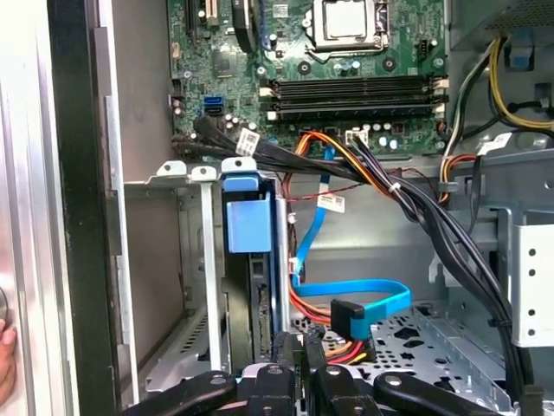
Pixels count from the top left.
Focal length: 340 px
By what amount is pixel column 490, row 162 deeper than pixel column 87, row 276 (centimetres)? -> ~7.2 cm
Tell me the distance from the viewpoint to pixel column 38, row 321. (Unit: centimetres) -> ~34.7 cm
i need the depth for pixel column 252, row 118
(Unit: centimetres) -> ~30.7 cm
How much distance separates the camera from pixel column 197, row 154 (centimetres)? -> ~30.2 cm
